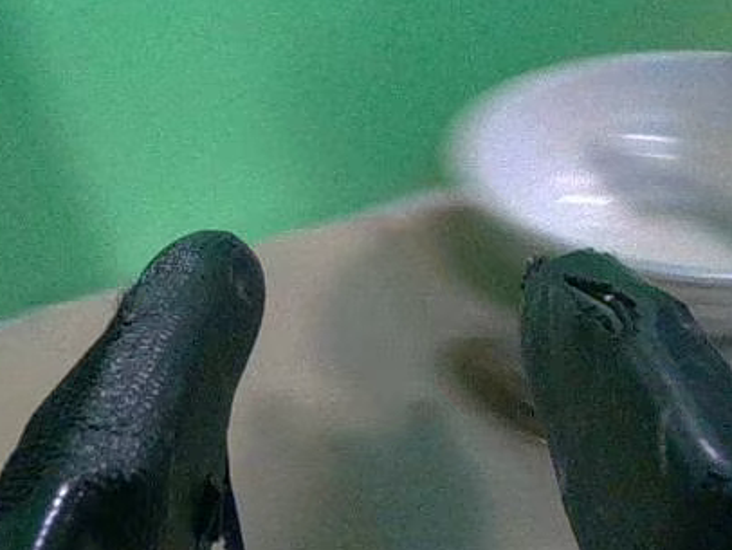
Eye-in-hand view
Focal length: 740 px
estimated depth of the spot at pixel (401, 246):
0.369 meters.
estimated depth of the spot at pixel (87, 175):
0.337 meters.
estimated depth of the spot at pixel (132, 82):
0.320 meters.
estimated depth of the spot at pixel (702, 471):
0.064 meters.
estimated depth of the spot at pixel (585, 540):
0.082 meters.
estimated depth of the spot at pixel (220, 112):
0.340 meters.
